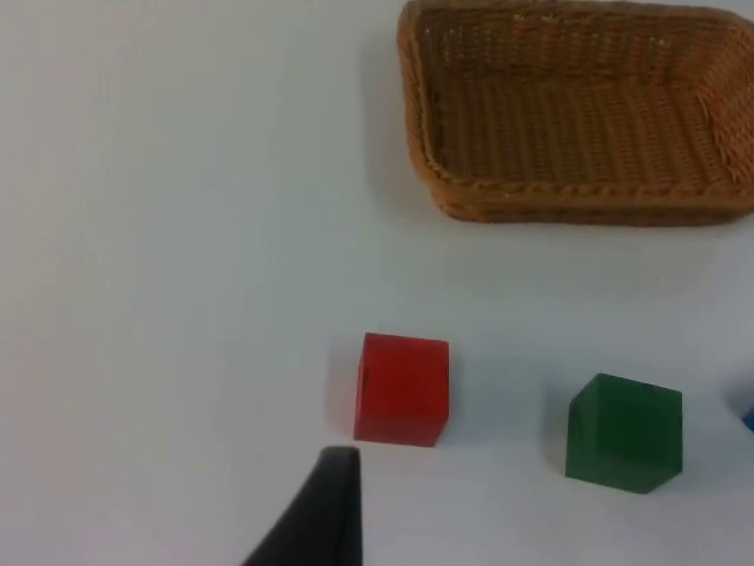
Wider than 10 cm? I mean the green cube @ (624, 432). no
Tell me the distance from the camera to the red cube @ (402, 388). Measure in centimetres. roughly 40.1 cm
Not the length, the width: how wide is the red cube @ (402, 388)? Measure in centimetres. roughly 5.2 cm
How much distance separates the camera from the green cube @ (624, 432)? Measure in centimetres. roughly 40.5 cm
